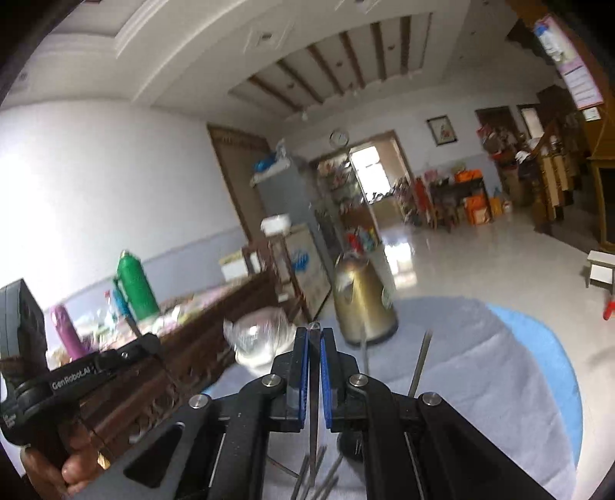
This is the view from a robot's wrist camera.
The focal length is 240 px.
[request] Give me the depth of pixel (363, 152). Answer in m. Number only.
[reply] 4.30
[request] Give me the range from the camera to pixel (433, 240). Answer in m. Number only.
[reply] 3.29
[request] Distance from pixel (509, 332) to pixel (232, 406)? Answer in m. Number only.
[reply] 0.53
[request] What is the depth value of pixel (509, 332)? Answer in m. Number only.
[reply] 0.35
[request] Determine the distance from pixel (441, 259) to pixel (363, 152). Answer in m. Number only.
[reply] 2.92
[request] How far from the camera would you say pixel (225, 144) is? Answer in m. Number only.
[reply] 2.66
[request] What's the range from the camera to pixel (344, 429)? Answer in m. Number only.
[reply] 0.07
